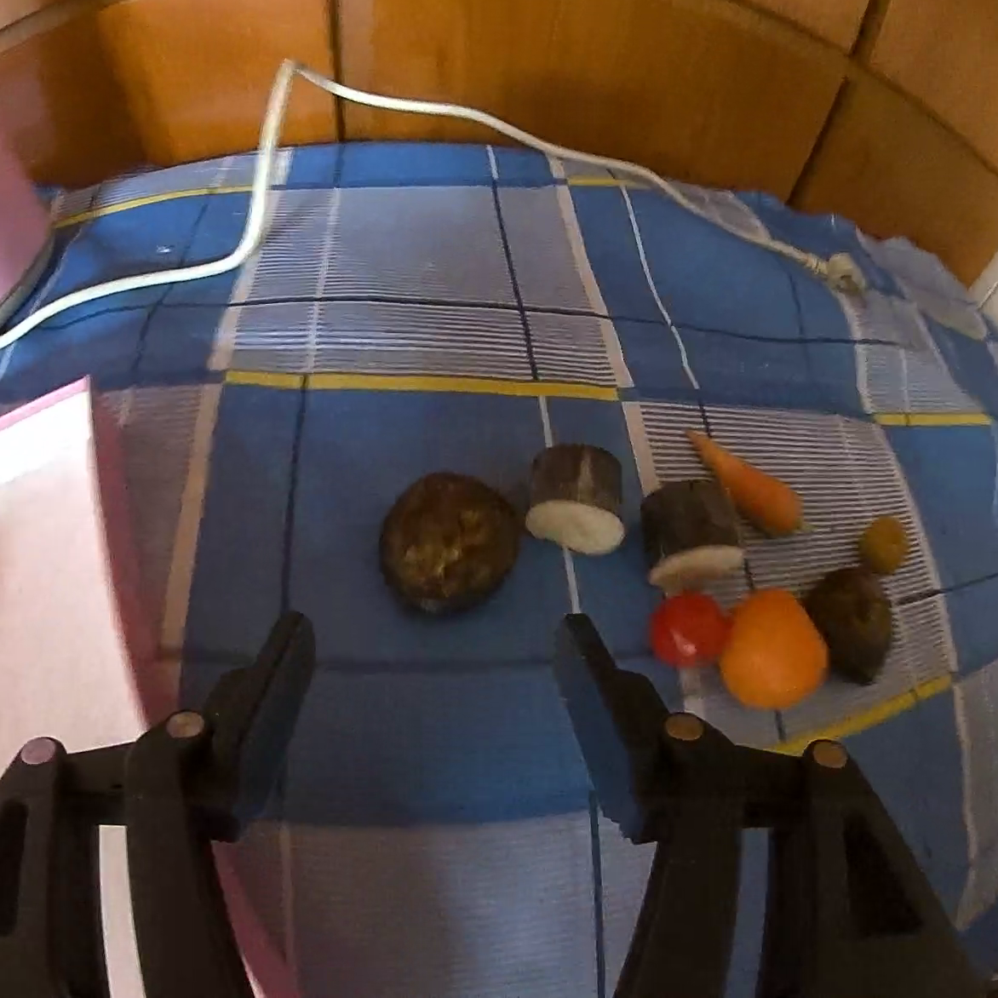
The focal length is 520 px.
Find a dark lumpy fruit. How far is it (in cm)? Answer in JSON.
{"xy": [851, 622], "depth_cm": 14.1}
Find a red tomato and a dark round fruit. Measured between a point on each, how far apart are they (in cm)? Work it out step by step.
Red tomato: at (687, 628), depth: about 14.6 cm
Dark round fruit: at (447, 553), depth: about 14.8 cm
Offset across the image: about 8.0 cm
Depth offset = 14.8 - 14.6 = 0.2 cm
Total distance = sqrt(offset across the image^2 + depth offset^2) = sqrt(8.0^2 + 0.2^2) = 8.0 cm
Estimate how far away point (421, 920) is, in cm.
11.2
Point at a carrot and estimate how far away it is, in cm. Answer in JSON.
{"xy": [747, 484], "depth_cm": 18.1}
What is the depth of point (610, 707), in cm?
7.9
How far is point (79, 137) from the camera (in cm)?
26.2
